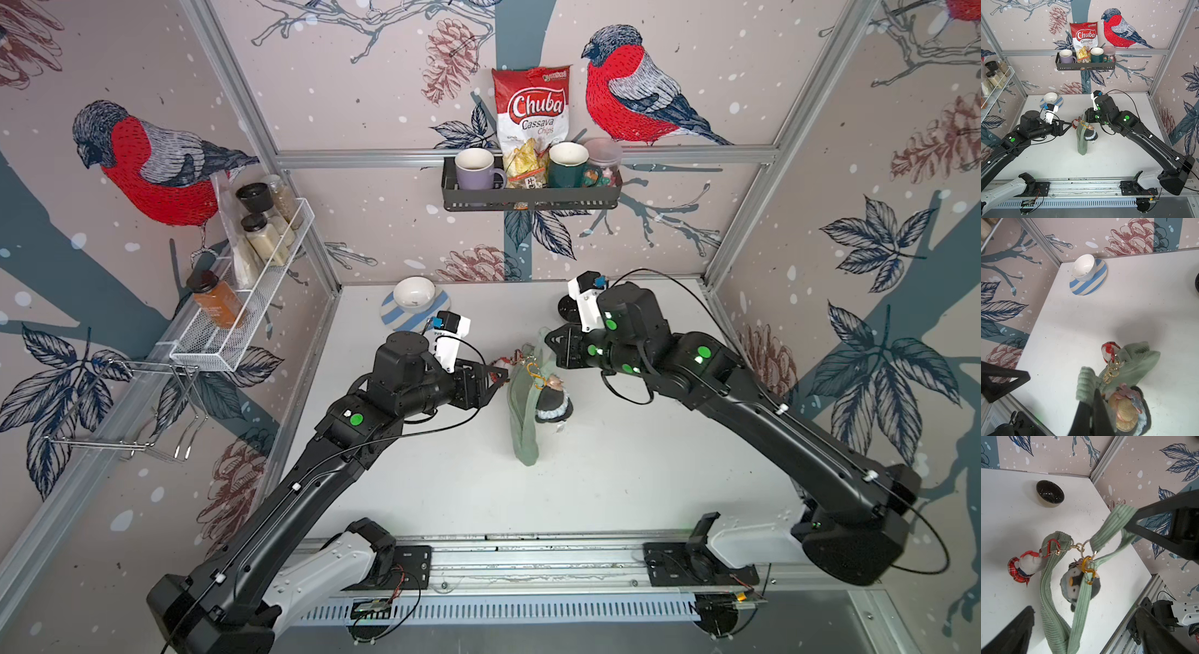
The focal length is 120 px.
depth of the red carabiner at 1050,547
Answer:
The camera is 223 mm from the red carabiner at 1050,547.
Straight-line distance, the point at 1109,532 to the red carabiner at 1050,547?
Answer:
~119 mm
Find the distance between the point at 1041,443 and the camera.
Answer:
Looks like 532 mm.
